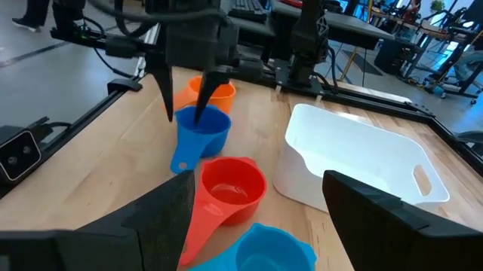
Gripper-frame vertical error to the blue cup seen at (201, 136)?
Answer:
5.2cm down
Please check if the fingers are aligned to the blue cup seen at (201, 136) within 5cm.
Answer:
No
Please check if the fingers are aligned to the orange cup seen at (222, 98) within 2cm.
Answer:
No
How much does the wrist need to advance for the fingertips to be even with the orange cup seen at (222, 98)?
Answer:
32.6cm
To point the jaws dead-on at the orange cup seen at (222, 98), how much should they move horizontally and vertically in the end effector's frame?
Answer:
4.3cm left, 3.0cm down
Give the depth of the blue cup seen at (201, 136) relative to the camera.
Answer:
30.9cm
